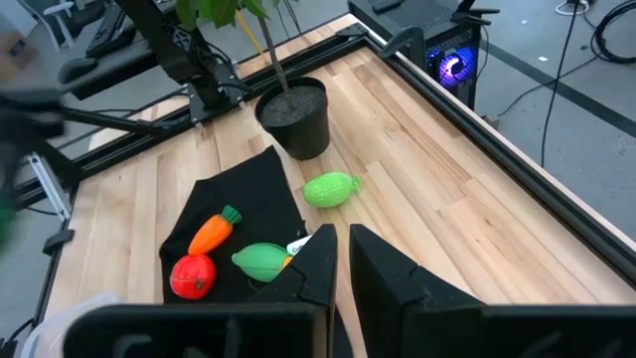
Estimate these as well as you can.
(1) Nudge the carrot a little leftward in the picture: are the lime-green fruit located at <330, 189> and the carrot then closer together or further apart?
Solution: further apart
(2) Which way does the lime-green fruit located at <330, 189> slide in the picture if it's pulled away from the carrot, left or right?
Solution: right
